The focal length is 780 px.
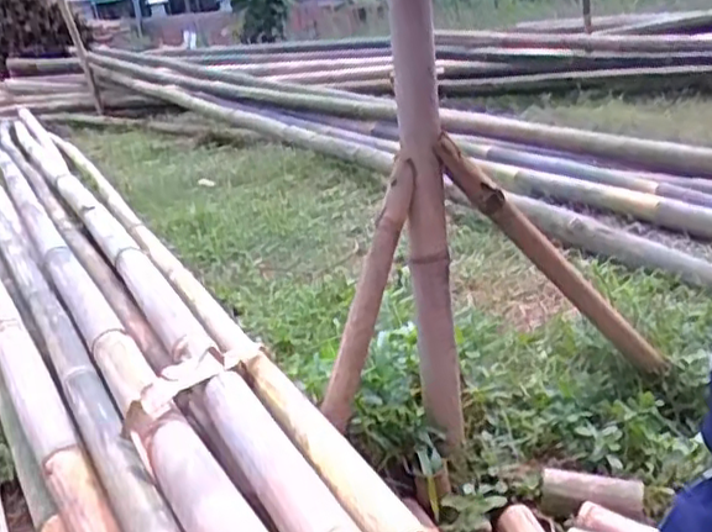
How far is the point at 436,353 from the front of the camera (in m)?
1.069

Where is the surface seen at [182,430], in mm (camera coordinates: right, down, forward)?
(-194, 184, 879)

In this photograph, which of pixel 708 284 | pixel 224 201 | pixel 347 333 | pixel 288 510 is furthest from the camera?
pixel 224 201

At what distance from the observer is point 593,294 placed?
3.893ft

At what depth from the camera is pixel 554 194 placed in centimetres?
206.4

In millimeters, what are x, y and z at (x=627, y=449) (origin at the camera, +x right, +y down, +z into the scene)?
(390, 264, 1122)

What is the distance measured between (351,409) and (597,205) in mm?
1157

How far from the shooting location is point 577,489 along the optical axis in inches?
41.60

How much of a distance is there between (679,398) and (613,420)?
153 mm

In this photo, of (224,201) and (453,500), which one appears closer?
(453,500)

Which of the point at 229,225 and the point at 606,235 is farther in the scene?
the point at 229,225

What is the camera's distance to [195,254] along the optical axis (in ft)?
6.207

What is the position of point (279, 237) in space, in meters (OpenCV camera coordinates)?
(-0.193, -0.072, 1.991)

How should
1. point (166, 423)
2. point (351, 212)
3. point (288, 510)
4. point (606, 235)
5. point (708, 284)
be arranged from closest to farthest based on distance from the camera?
point (288, 510) → point (166, 423) → point (708, 284) → point (606, 235) → point (351, 212)

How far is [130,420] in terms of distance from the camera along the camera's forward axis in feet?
2.961

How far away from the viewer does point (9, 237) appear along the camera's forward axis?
1.949 metres

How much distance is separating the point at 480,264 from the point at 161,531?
1.096m

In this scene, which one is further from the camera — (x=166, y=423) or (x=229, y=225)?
(x=229, y=225)

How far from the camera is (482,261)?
68.35 inches

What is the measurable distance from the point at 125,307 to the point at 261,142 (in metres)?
1.463

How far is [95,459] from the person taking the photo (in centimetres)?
96.2

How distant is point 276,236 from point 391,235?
1.020 m

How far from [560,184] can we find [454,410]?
1.125 m
